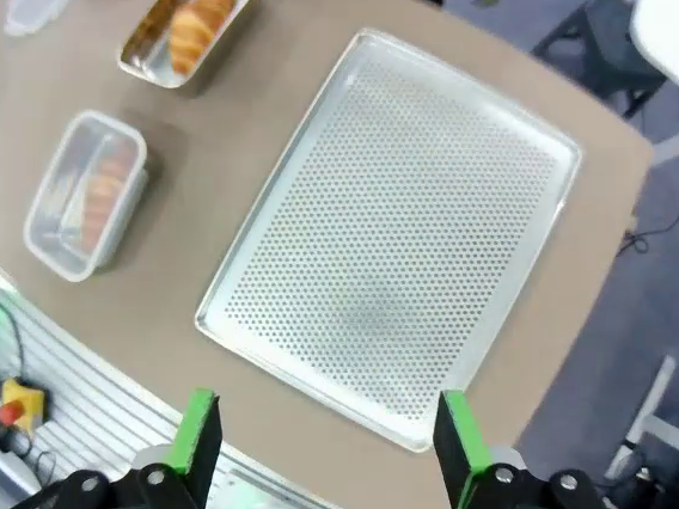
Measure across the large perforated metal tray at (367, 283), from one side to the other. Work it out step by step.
True size: about 30.9 cm
Edges: (274, 171), (512, 304)
Size in the image = sqrt((512 - 274)^2 + (304 - 171)^2) = 273 px
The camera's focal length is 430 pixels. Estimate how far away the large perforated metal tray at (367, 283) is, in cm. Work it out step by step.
Distance = focal length * true size / size in the image = 430 * 30.9 / 273 = 48.7 cm
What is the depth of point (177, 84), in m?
0.436
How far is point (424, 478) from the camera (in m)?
0.469
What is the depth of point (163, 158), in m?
0.498
